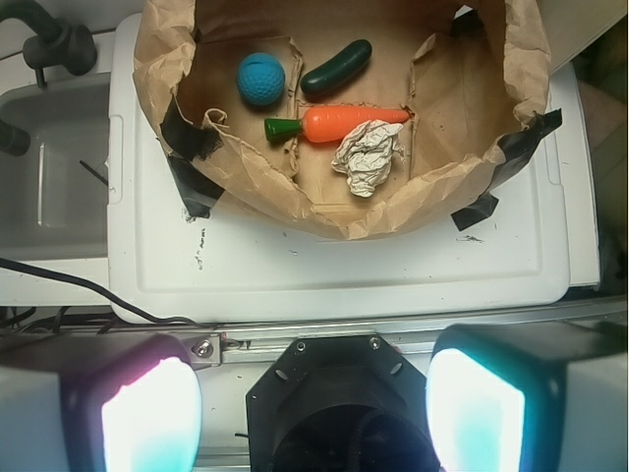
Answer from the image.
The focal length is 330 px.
Depth to the spot at pixel (x=466, y=227), please. [cm]
27.8 centimeters.
Estimate the distance from the camera to the spot at pixel (x=49, y=61). [cm]
27.5 centimeters.
Need depth of the spot at pixel (x=516, y=279) from the camera. [cm]
27.4 centimeters.
Would you say the spot at pixel (x=562, y=52) lies more than 20 centimeters from where the camera is?
Yes.
